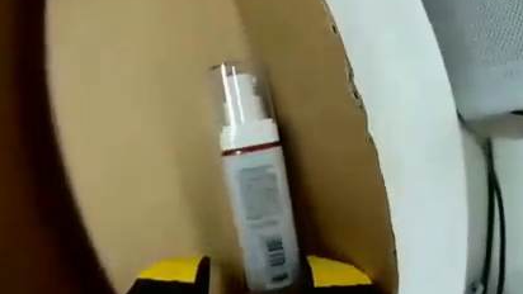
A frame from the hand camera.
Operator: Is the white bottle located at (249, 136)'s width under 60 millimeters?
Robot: Yes
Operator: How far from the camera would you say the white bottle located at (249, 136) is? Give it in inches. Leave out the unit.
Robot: 4
